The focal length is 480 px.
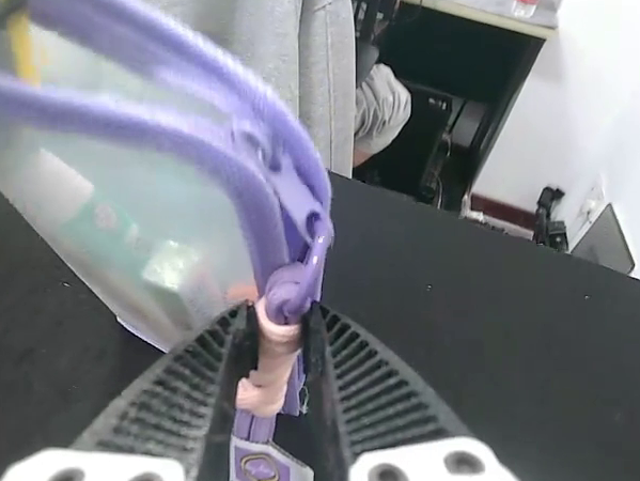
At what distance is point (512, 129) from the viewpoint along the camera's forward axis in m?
1.667

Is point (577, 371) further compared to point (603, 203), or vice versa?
point (603, 203)

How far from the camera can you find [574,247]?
141.6 centimetres

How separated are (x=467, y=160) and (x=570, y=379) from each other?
5.380 feet

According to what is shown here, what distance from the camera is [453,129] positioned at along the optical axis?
5.909ft

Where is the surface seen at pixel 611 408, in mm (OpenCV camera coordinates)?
(180, 104, 298)

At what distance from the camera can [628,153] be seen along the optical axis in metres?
1.251

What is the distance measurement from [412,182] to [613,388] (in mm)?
1631

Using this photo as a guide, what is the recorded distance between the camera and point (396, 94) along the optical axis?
3.896 feet

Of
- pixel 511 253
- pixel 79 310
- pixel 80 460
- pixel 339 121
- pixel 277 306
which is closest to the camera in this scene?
pixel 80 460

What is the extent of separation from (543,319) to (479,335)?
0.191 feet

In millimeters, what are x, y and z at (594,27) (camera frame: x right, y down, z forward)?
(787, -611, 1374)

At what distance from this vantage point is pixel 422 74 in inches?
67.11

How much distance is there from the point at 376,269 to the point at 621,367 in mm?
175

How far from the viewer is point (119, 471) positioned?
73 mm

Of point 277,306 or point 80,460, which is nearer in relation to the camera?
point 80,460

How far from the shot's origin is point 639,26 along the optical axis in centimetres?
127.5
